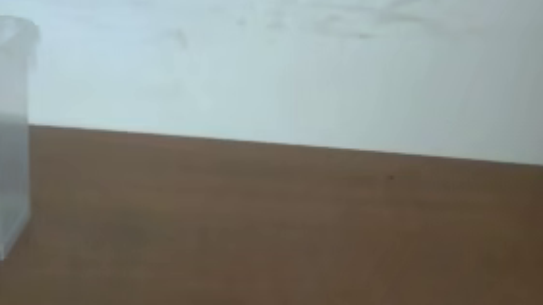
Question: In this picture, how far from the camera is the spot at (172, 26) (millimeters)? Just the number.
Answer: 595

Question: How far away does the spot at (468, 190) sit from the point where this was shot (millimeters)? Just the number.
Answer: 568

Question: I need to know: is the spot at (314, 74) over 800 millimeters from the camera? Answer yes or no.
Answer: No

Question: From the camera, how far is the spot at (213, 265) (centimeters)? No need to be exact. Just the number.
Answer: 43

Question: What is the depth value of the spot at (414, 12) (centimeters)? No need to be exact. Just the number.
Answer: 58

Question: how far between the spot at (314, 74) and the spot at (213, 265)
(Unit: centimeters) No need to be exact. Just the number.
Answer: 25

